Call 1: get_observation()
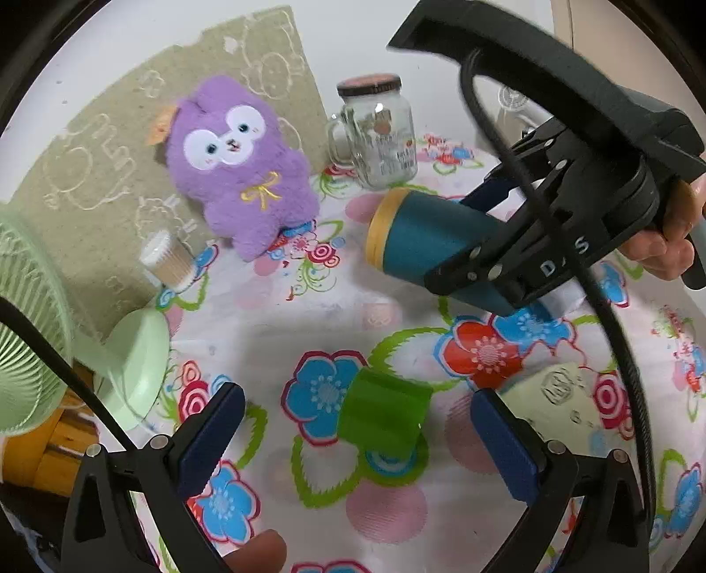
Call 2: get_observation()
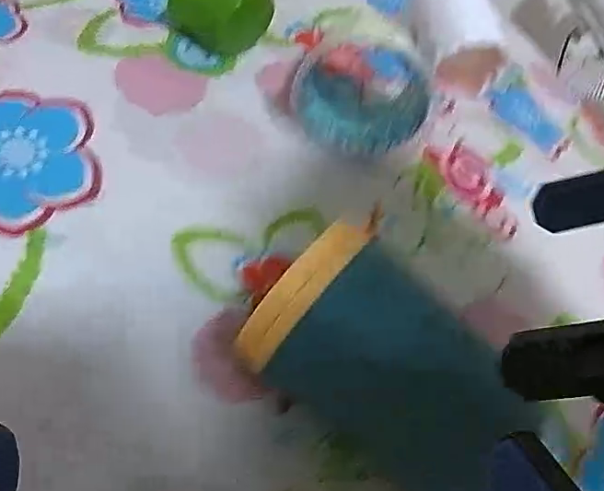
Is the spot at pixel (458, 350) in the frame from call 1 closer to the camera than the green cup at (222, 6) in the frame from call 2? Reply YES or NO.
YES.

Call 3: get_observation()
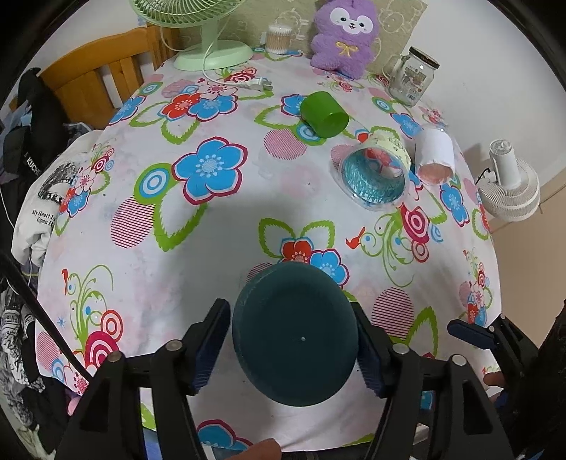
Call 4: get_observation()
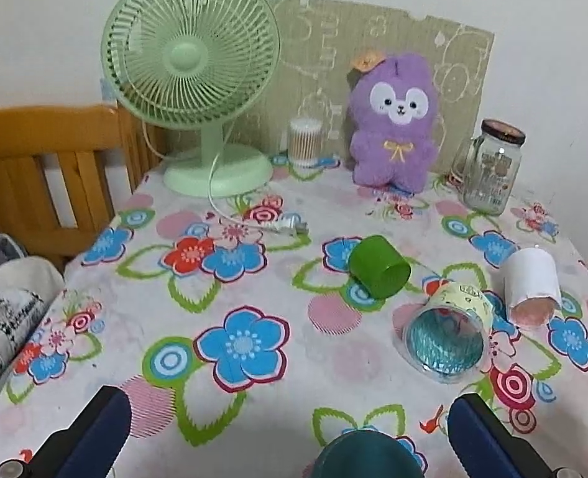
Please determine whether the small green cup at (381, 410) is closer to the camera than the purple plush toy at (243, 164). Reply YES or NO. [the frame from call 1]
YES.

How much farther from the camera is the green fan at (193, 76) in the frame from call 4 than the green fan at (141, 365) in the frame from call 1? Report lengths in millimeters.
170 millimeters.

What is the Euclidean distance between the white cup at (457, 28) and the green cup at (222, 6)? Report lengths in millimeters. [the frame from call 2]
Approximately 162 millimeters.

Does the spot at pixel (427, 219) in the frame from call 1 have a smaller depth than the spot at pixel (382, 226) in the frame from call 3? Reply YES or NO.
YES.

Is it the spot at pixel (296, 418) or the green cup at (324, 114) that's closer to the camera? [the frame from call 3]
The spot at pixel (296, 418).

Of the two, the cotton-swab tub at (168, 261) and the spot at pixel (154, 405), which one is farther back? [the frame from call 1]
The cotton-swab tub at (168, 261).

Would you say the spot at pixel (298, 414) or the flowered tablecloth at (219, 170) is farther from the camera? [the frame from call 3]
The flowered tablecloth at (219, 170).

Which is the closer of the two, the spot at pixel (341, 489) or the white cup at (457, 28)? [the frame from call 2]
The spot at pixel (341, 489).

